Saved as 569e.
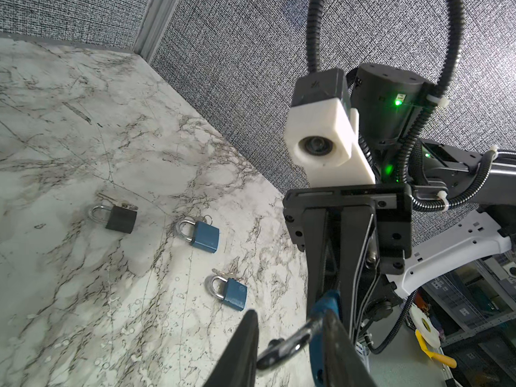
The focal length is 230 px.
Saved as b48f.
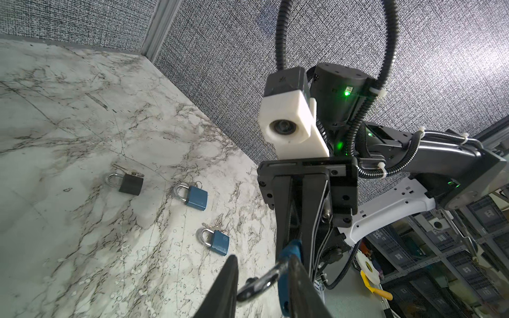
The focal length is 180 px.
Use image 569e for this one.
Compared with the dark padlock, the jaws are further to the right in the image.
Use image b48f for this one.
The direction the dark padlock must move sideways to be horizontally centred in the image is right.
